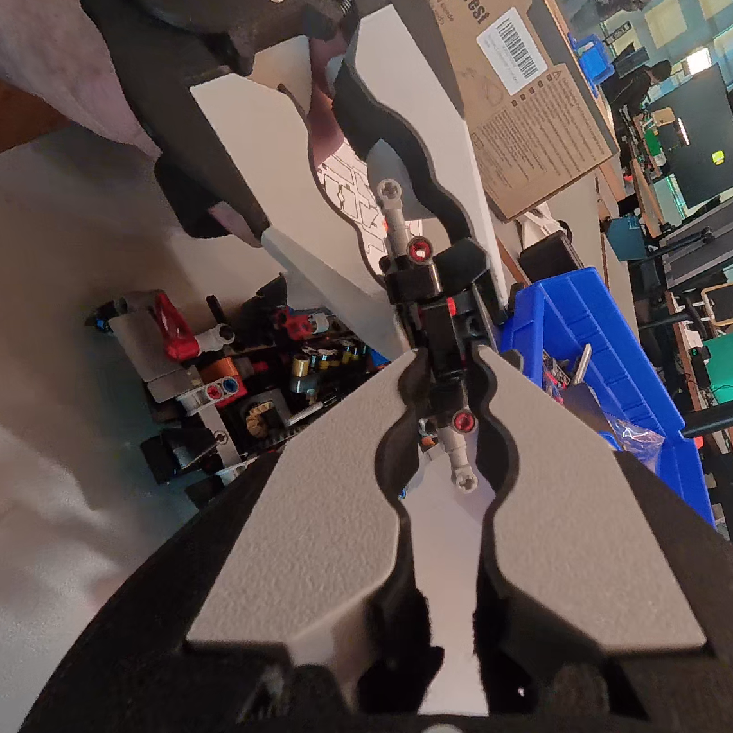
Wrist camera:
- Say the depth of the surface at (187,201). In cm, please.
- 18.2 cm
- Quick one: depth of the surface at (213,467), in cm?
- 20.0 cm
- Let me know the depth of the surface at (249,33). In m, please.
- 0.160 m
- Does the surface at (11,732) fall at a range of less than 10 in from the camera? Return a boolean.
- true
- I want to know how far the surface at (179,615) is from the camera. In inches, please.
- 2.7 in
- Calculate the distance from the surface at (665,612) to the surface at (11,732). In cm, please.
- 17.7 cm
